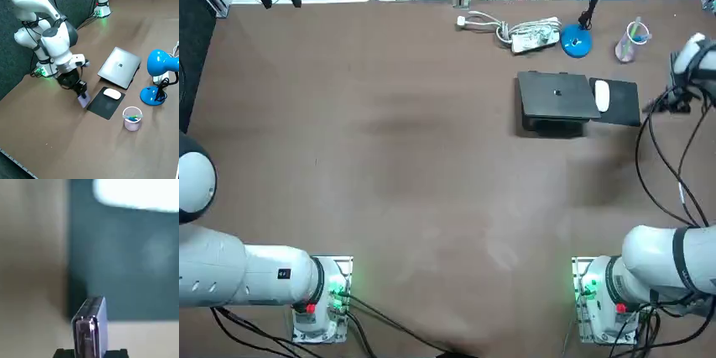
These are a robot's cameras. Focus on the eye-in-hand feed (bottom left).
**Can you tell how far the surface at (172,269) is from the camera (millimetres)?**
approx. 287 millimeters

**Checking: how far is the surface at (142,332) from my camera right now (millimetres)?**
approx. 293 millimeters

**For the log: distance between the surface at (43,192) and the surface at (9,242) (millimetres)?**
approx. 65 millimeters

